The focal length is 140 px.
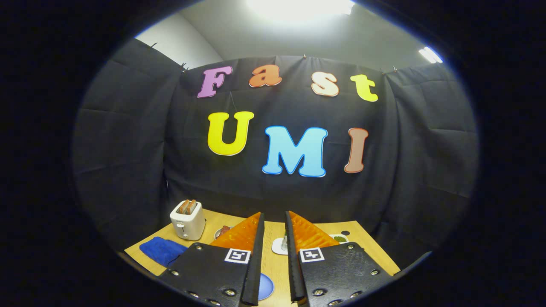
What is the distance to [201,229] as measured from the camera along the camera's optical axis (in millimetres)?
541

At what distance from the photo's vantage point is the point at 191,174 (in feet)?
2.689

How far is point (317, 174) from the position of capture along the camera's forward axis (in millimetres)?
732

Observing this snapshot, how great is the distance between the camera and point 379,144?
0.680 metres

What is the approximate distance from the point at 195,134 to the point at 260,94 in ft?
1.648

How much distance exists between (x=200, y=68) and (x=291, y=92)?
2.527 ft

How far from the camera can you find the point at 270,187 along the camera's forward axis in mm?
770

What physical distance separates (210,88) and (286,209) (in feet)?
3.322

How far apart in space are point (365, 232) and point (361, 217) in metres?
0.143

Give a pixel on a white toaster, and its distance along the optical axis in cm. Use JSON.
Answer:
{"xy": [187, 220], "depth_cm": 44.7}

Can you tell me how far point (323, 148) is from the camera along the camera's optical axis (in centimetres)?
71.9

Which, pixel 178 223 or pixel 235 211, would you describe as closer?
pixel 178 223

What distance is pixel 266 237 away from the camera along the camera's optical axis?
62.8 cm

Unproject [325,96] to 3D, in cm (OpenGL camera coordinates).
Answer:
(27.5, 40.9, -68.5)

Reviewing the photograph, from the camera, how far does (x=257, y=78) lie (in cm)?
70.9

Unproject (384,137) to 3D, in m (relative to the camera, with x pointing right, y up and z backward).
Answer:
(0.669, 0.154, -0.670)

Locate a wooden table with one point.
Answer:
(273,264)

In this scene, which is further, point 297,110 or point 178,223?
point 297,110

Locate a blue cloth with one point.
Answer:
(162, 250)
